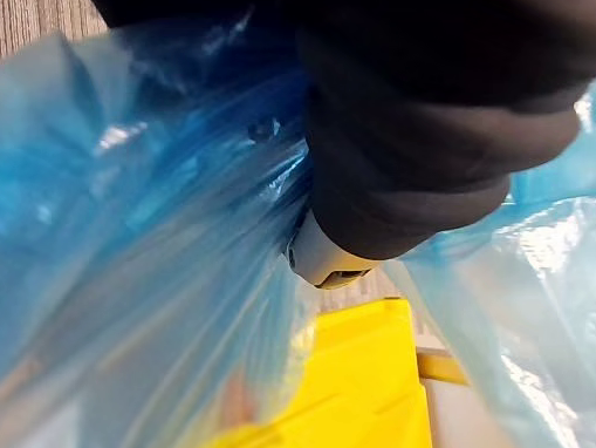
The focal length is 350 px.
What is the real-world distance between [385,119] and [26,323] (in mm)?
141

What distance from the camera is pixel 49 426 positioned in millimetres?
143

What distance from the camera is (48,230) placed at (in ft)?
0.403

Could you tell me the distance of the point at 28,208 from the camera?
12.1cm

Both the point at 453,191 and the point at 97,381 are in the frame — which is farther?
the point at 97,381

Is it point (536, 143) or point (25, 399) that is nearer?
point (536, 143)

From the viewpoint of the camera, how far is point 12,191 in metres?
0.120

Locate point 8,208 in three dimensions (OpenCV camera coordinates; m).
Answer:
(-0.093, -0.005, 0.121)

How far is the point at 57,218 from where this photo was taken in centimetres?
12.2

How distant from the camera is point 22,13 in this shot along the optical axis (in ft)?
1.843

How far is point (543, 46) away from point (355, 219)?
0.147ft

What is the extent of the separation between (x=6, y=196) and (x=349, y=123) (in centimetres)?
11.8

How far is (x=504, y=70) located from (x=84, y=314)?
148 millimetres

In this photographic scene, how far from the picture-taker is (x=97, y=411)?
0.494 ft

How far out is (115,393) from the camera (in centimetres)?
15.1

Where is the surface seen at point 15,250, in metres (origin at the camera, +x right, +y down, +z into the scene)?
(-0.093, 0.009, 0.124)

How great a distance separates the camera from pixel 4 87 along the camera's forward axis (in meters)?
0.116

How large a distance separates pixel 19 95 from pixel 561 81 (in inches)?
5.58

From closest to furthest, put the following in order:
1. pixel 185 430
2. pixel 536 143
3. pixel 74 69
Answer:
pixel 536 143
pixel 74 69
pixel 185 430

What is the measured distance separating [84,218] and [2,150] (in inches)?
1.21

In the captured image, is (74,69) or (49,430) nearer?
(74,69)

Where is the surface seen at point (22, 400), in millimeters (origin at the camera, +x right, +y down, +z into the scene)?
(-99, 64, 136)

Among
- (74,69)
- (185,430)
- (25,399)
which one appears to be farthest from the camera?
(185,430)
